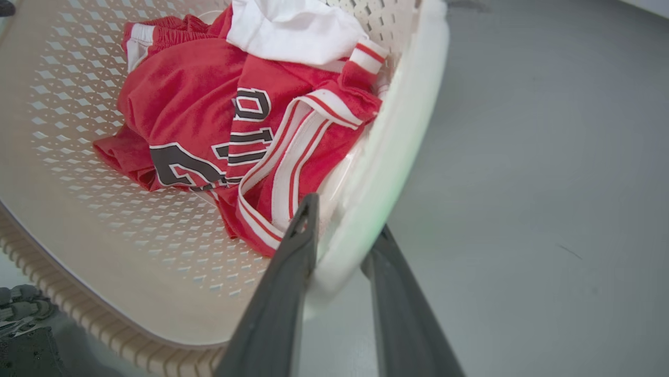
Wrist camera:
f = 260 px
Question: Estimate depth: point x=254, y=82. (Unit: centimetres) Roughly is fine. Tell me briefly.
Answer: 21 cm, roughly.

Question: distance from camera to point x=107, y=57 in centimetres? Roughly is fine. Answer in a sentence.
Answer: I'd estimate 24 cm.

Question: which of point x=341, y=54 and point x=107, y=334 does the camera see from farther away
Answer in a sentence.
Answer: Point x=341, y=54 is further away.

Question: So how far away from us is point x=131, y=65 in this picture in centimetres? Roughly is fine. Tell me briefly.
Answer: Somewhere near 21 cm.

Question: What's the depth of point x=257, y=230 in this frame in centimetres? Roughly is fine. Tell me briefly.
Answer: Looks like 22 cm.

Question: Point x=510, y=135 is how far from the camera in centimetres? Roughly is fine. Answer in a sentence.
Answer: That's 22 cm.

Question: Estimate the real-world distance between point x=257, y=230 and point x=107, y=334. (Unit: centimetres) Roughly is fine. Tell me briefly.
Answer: Close to 12 cm.

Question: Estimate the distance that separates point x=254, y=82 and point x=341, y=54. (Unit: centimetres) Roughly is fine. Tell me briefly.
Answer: ~7 cm

